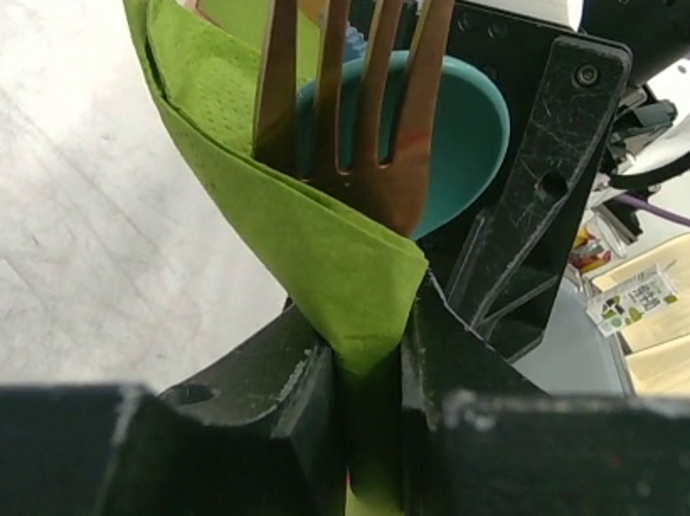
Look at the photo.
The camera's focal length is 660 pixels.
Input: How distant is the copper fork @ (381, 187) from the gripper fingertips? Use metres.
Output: 0.04
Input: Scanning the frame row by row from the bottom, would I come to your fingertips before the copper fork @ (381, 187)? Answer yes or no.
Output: yes
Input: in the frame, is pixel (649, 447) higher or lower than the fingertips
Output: lower
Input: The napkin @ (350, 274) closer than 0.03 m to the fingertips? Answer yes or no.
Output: no
